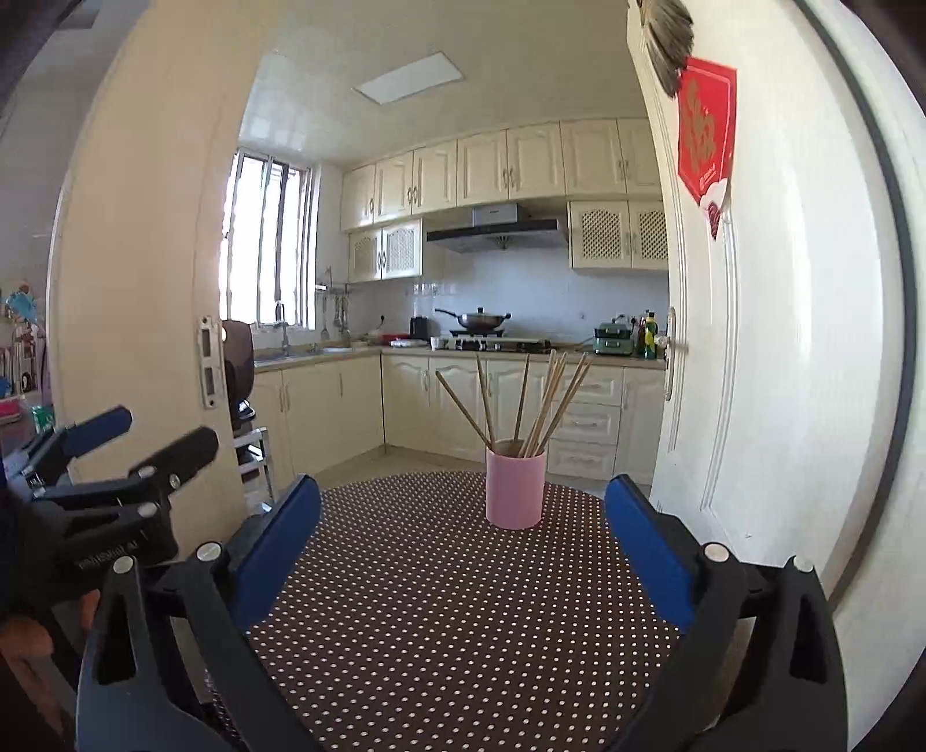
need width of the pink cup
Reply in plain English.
It's about 3.0 inches across.
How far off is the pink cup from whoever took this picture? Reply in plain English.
Close to 16.8 inches.
